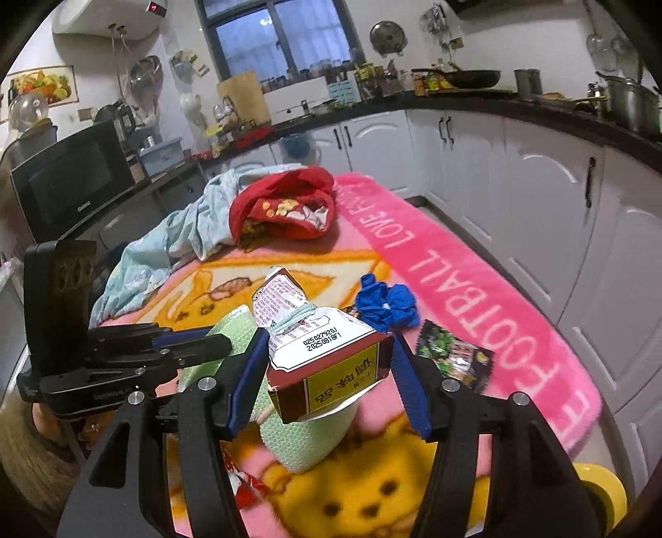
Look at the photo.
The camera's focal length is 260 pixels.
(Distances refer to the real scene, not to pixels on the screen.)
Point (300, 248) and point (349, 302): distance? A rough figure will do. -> 0.17 meters
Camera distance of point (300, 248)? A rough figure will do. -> 0.44 meters
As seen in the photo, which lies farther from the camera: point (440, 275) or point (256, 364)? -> point (440, 275)
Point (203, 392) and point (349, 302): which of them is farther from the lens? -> point (349, 302)
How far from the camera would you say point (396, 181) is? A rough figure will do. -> 1.48 meters
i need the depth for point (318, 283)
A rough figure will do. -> 0.35 meters
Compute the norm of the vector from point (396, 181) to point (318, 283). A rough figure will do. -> 1.34 meters
